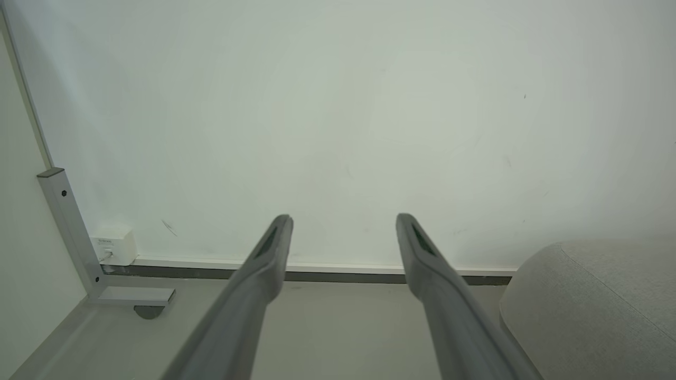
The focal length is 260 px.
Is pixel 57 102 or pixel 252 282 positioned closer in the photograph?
pixel 252 282

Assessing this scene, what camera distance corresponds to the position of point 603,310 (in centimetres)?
41.5

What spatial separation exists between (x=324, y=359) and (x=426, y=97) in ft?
2.174

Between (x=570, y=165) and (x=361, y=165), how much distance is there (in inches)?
23.64

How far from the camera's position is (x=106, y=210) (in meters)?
0.667

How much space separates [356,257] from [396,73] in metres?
0.519

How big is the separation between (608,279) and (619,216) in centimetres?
58.3

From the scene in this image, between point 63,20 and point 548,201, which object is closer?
point 63,20

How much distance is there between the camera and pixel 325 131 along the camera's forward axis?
0.622 m

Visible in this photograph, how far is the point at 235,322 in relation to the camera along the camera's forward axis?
6.4 cm

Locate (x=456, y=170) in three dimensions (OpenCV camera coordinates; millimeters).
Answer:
(312, -81, 692)

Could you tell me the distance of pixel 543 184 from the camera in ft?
2.406

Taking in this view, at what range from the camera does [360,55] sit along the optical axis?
1.821 feet

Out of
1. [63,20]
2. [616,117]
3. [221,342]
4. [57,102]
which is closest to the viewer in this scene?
[221,342]

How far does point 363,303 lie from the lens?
2.521ft

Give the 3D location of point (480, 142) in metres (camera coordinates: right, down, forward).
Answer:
(0.363, -0.149, 0.664)

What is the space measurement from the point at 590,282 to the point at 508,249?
38.9cm

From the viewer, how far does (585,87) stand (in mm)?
618

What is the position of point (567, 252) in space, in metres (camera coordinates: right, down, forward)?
(0.475, 0.108, 0.524)

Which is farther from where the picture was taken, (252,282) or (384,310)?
(384,310)

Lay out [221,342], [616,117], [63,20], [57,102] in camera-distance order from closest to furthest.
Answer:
[221,342], [63,20], [57,102], [616,117]

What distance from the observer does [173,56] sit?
1.733 feet

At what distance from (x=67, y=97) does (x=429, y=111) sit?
82.7 cm
